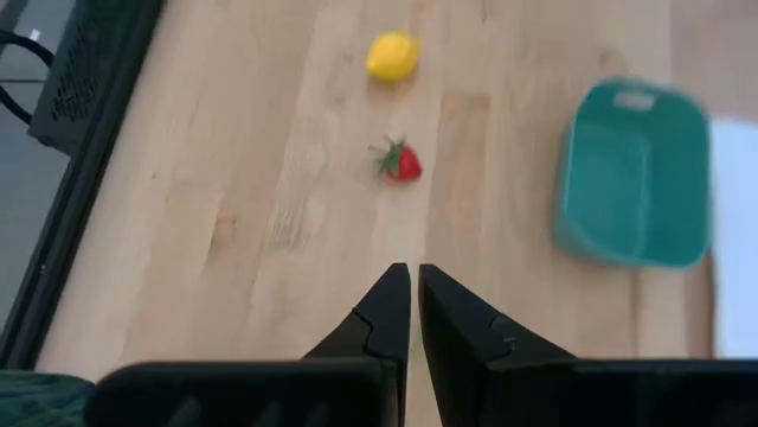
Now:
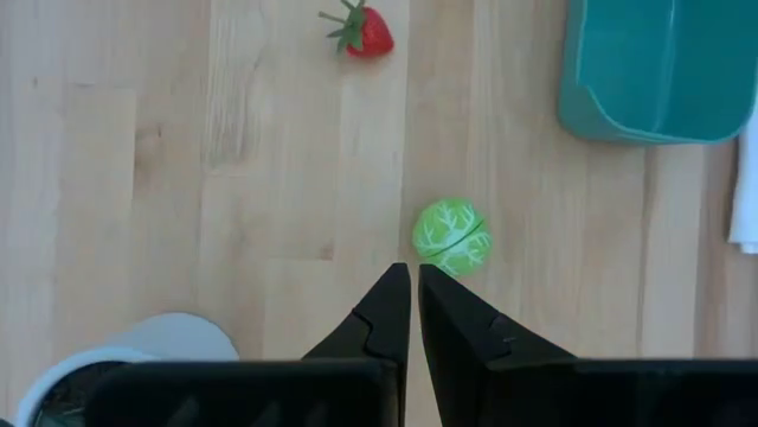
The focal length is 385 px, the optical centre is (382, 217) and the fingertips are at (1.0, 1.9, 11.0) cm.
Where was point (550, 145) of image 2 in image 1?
[546, 261]
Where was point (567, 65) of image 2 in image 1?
[558, 199]
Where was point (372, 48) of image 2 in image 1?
[405, 174]
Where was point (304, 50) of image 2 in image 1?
[353, 172]
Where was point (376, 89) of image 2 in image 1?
[405, 204]
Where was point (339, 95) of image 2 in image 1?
[376, 206]
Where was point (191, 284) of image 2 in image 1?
[234, 346]
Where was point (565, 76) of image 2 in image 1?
[557, 207]
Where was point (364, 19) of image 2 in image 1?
[401, 154]
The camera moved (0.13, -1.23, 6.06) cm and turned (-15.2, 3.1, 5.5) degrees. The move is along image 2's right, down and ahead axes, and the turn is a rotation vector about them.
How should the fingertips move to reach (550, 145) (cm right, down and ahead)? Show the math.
In image 1: (546, 261)
Lens distortion: small
Without the rotation = (546, 261) rotated by (15.2, -3.1, -5.5) degrees = (522, 144)
Disparity in x = 522 - 550 = -28 px
Pixels from centre = 522 - 382 = 140 px
Depth = (focal length * move right - pixels from centre * move ahead) / disparity = (385 * 0.13 - 140 * 6.06) / (-28) = (50.05 - 848.4) / (-28) = -798.35 / (-28) = 28.5 cm
Right of the camera = (x - centre x) * depth / focal length = (550 - 382) * 28.5 / 385 = 12.4 cm
Down from the camera = (y - centre y) * depth / focal length = (145 - 217) * 28.5 / 385 = -5.3 cm
Offset = (right, down, depth) - fingertips = (12.4, -5.3, 28.5) - (1.0, 1.9, 11.0) = (11.4, -7.2, 17.5) cm
Between the fingers? no
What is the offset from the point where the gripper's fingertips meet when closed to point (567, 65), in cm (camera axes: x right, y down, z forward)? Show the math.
In image 1: (558, 199)
Lens distortion: small
Without the rotation = (558, 199) rotated by (15.2, -3.1, -5.5) degrees = (535, 78)
Disparity in x = 535 - 567 = -32 px
Pixels from centre = 535 - 382 = 153 px
Depth = (focal length * move right - pixels from centre * move ahead) / disparity = (385 * 0.13 - 153 * 6.06) / (-32) = (50.05 - 927.18) / (-32) = -877.13 / (-32) = 27.4 cm
Right of the camera ≈ 13.4 cm
Down from the camera ≈ -10.9 cm
Offset = (right, down, depth) - fingertips = (13.4, -10.9, 27.4) - (1.0, 1.9, 11.0) = (12.4, -12.8, 16.4) cm
Between the fingers? no
